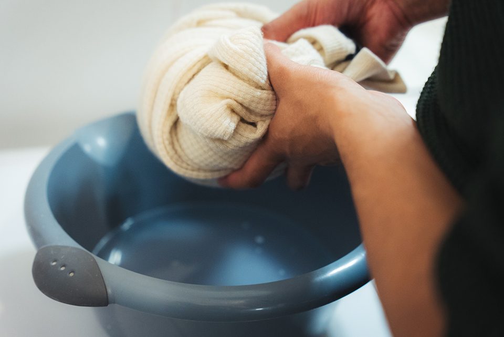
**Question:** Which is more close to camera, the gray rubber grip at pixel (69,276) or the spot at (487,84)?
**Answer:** the spot at (487,84)

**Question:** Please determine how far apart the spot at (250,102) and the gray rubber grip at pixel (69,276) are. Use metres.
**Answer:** 0.242 m

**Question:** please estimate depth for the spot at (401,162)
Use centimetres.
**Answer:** 52.8 cm

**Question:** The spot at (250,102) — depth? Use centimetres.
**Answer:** 68.2 cm

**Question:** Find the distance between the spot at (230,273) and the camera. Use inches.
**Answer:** 34.3 in

